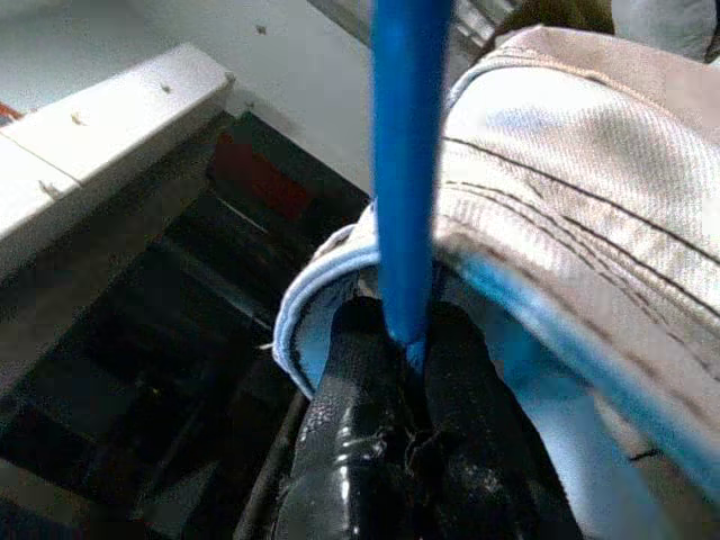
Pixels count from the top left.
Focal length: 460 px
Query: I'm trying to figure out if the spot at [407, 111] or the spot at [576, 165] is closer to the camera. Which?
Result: the spot at [407, 111]
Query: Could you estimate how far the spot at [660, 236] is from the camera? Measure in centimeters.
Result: 9.3 centimeters
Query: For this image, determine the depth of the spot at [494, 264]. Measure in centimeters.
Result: 7.5 centimeters
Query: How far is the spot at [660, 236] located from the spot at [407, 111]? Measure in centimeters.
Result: 6.2 centimeters
